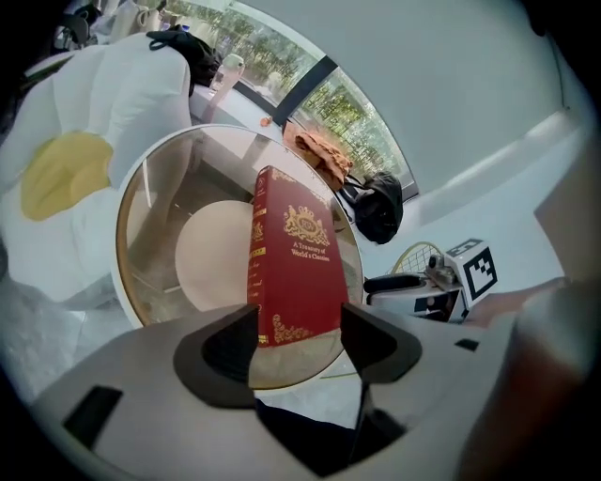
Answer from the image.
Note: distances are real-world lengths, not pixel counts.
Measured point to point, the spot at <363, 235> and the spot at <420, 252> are 0.346 meters apart.
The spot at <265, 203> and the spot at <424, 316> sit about 0.276 meters from each other.
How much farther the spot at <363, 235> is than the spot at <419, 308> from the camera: 0.668 meters.
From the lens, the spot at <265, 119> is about 0.503 meters away.
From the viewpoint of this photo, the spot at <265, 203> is 0.199 meters away.
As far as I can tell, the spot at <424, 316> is 0.141 meters from the camera.
